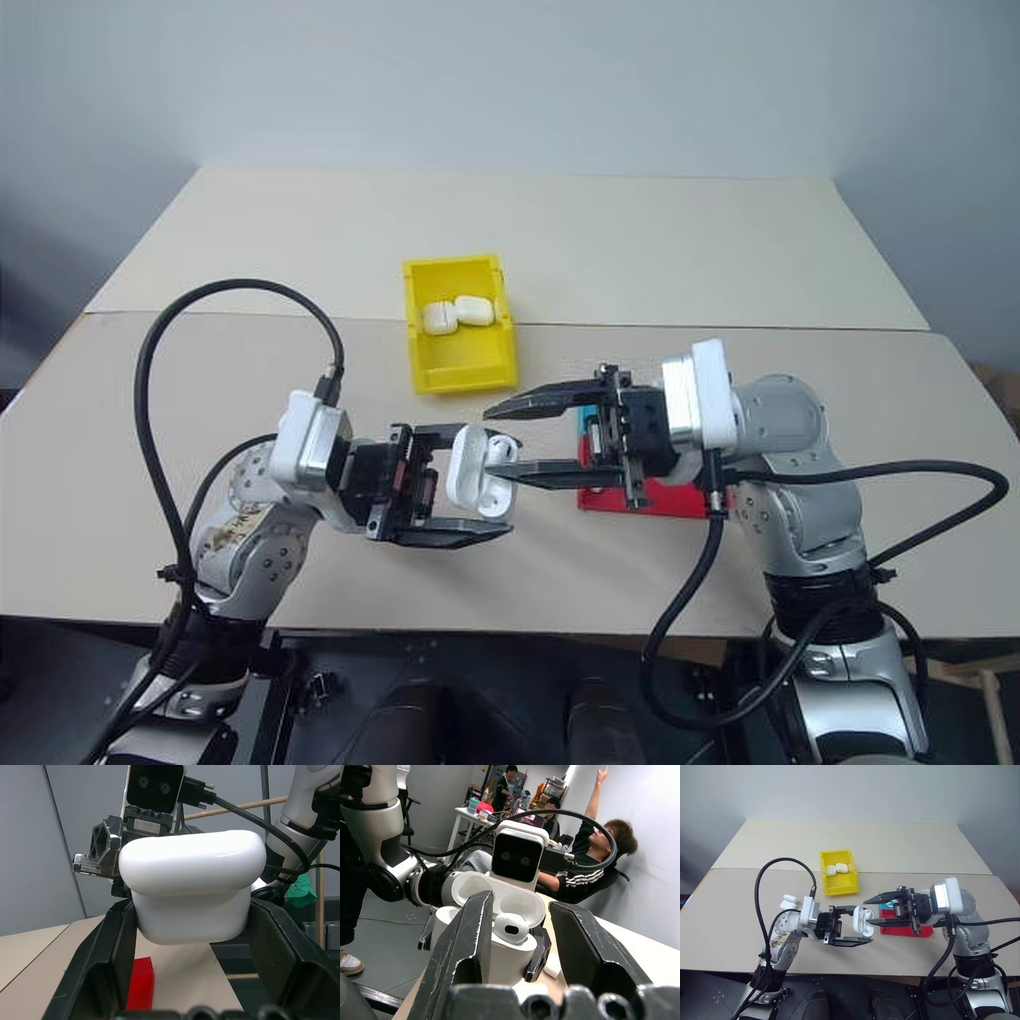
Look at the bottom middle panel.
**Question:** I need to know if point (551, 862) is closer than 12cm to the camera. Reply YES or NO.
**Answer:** NO

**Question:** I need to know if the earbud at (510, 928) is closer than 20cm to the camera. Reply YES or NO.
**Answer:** YES

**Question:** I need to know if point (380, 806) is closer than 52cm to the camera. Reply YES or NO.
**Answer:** YES

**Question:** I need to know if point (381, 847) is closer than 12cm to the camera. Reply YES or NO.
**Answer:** NO

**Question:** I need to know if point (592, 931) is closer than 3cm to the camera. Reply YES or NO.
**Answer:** NO

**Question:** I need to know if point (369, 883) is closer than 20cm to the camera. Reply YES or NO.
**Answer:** NO

